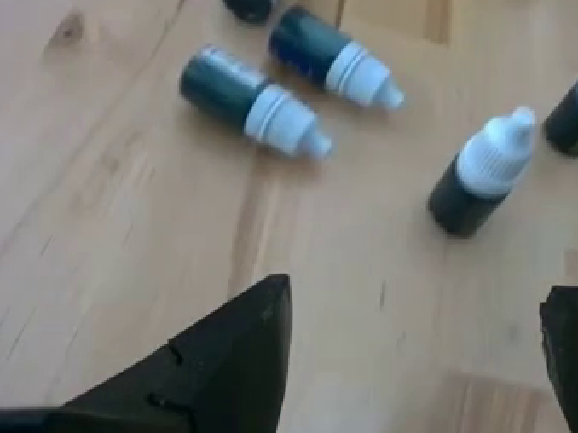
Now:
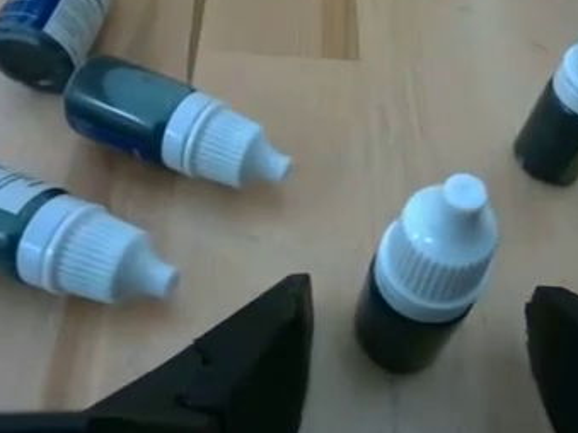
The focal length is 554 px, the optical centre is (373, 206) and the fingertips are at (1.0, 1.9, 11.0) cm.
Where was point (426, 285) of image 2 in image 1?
[489, 170]
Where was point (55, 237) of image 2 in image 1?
[272, 109]
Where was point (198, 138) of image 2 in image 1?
[353, 71]
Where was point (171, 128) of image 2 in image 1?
[338, 61]
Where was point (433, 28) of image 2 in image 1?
[503, 34]
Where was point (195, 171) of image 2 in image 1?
[345, 91]
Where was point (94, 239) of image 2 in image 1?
[291, 115]
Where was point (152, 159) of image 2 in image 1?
[318, 78]
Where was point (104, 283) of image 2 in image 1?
[292, 144]
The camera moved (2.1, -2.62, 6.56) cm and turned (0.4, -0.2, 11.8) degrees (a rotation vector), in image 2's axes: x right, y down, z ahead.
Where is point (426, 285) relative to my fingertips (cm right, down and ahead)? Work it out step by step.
Match in image 1: (489, 170)
Lens distortion: small
Without the rotation = (489, 170) rotated by (-0.4, 0.2, -11.8) degrees = (482, 151)
Disparity in y = 151 - 285 = -134 px
Pixels from centre = 151 - 206 = -55 px
Depth = (focal length * move down - pixels from centre * move ahead) / disparity = (554 * (-2.62) - (-55) * 6.56) / (-134) = (-1451.48 - (-360.8)) / (-134) = -1090.68 / (-134) = 8.1 cm
Right of the camera = (x - centre x) * depth / focal length = (426 - 373) * 8.1 / 554 = 0.8 cm
Down from the camera = (y - centre y) * depth / focal length = (285 - 206) * 8.1 / 554 = 1.2 cm
Offset = (right, down, depth) - fingertips = (0.8, 1.2, 8.1) - (1.0, 1.9, 11.0) = (-0.2, -0.7, -2.9) cm
Would the fingertips close on that exact spot? maybe
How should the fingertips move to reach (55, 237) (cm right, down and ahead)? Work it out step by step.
Match in image 1: (272, 109)
Lens distortion: small
Without the rotation = (272, 109) rotated by (-0.4, 0.2, -11.8) degrees = (257, 135)
Disparity in x = 257 - 55 = 202 px
Pixels from centre = 257 - 373 = -116 px
Depth = (focal length * move right - pixels from centre * move ahead) / disparity = (554 * 2.1 - (-116) * 6.56) / 202 = (1163.4 - (-760.96)) / 202 = 1924.36 / 202 = 9.5 cm
Right of the camera = (x - centre x) * depth / focal length = (55 - 373) * 9.5 / 554 = -5.5 cm
Down from the camera = (y - centre y) * depth / focal length = (237 - 206) * 9.5 / 554 = 0.5 cm
Offset = (right, down, depth) - fingertips = (-5.5, 0.5, 9.5) - (1.0, 1.9, 11.0) = (-6.5, -1.4, -1.5) cm
Would the fingertips close on that exact spot? no
